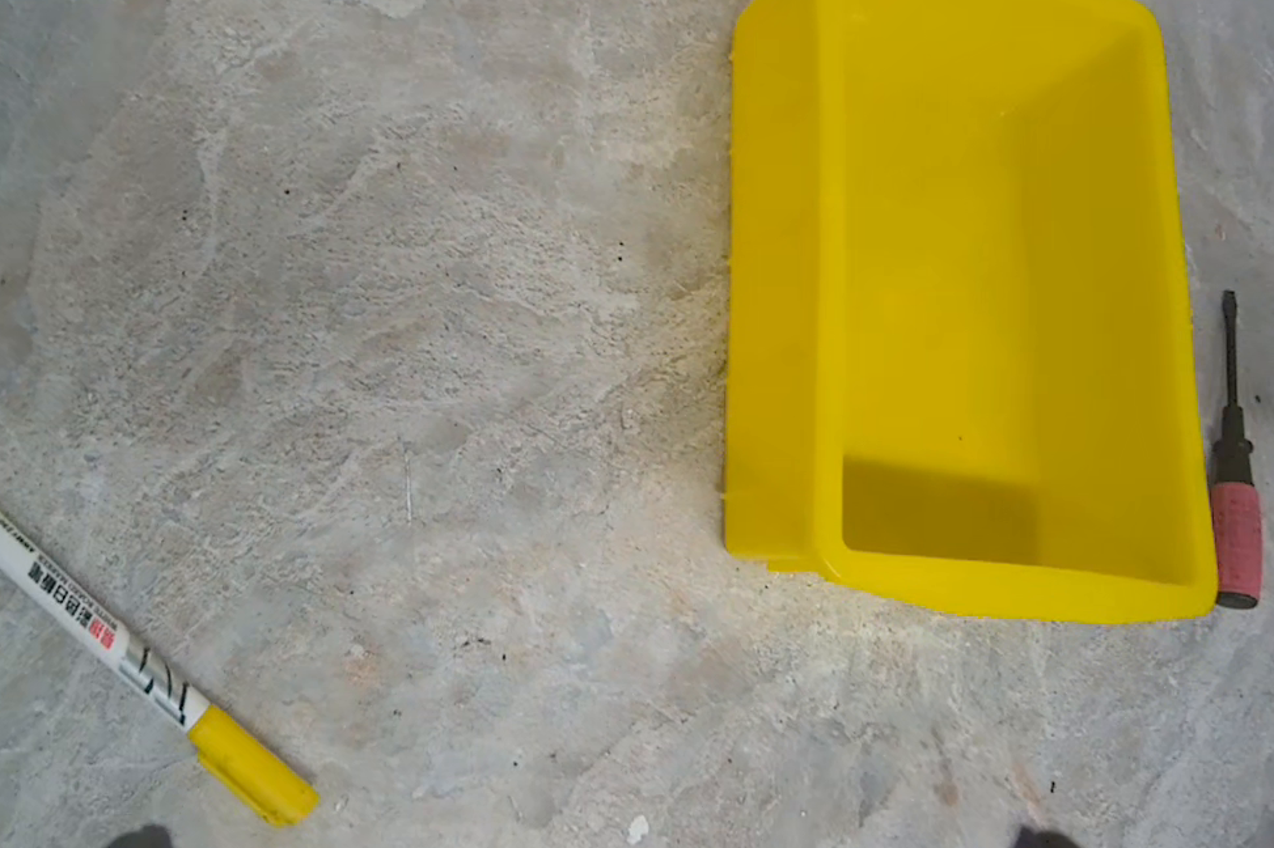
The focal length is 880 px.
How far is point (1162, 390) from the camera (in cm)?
34.9
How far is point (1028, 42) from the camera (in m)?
0.391
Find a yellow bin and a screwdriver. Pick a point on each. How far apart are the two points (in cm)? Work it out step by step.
Yellow bin: pixel (960, 287), depth ≈ 40.3 cm
Screwdriver: pixel (1230, 457), depth ≈ 44.3 cm
Gap across the image ≈ 17.1 cm
Depth gap = 44.3 − 40.3 = 4.0 cm
Straight-line distance = √(gap across the image² + depth gap²) = √(17.1² + 4.0²) = 17.6 cm
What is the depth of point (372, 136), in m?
0.316
